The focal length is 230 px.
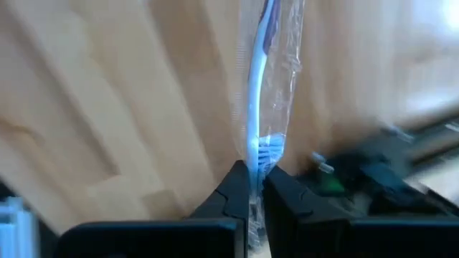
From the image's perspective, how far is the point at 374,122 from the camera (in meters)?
0.293

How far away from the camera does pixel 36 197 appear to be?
0.227 metres

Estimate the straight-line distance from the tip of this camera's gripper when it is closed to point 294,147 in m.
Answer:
0.181

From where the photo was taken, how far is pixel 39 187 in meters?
0.223

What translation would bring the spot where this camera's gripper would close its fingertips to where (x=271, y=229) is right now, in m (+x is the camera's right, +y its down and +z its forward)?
(0.002, 0.016, -0.030)

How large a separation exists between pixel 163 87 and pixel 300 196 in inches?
6.94

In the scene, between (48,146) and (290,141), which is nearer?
(48,146)

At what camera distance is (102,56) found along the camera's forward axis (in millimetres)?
189

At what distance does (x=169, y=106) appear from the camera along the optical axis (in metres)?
0.221

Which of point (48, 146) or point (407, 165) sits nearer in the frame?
point (48, 146)

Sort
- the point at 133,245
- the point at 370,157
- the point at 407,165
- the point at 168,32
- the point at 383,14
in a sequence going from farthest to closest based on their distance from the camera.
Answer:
the point at 407,165 > the point at 370,157 > the point at 383,14 > the point at 168,32 > the point at 133,245

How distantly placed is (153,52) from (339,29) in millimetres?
180

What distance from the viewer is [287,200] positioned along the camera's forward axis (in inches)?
2.61

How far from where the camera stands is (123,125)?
0.218 m

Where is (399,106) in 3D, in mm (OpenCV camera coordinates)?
(211, -29, 291)

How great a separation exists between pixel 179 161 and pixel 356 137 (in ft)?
0.731

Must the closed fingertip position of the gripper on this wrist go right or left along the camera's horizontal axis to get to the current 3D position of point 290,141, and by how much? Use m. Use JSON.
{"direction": "right", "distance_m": 0.056}

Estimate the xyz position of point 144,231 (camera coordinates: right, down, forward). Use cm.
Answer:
(-1.3, 1.5, 3.4)

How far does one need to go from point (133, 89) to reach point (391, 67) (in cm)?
28.0

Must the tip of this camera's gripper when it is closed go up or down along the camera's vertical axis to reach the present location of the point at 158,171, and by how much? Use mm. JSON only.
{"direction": "down", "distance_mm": 28}

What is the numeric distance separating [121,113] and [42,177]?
0.333 ft

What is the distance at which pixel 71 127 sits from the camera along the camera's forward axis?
0.207 meters

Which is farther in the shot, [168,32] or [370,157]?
[370,157]

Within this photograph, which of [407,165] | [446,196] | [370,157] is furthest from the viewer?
[446,196]

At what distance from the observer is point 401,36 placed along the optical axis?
250mm

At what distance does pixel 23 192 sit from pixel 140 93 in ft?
0.500

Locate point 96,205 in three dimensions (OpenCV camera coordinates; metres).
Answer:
(-0.148, 0.083, 0.247)
